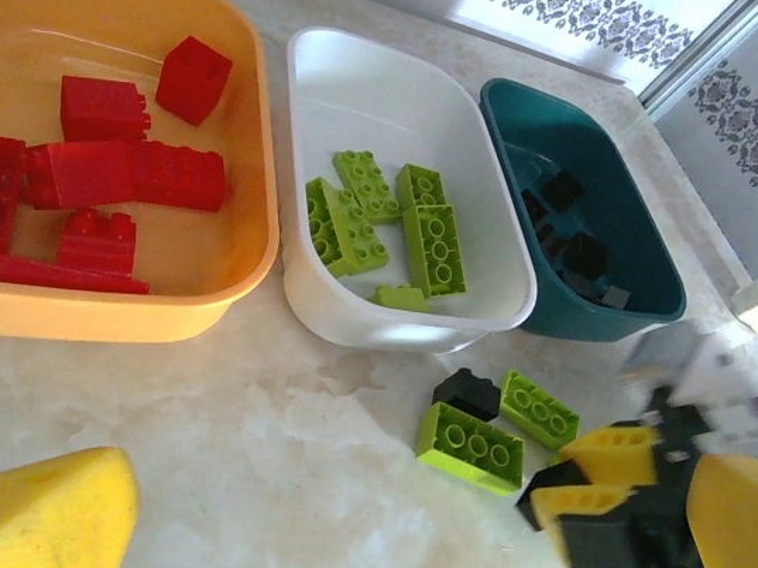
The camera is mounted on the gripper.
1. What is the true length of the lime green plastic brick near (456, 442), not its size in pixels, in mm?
67 millimetres end to end.
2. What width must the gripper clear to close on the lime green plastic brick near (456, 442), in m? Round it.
The lime green plastic brick near (456, 442): about 0.04 metres.
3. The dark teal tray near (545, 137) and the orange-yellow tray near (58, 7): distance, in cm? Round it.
Approximately 42 centimetres.
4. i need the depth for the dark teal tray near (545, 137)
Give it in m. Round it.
0.56 metres.
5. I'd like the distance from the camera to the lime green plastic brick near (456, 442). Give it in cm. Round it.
Around 33 centimetres.
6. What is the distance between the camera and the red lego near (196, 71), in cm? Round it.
Estimated at 35 centimetres.
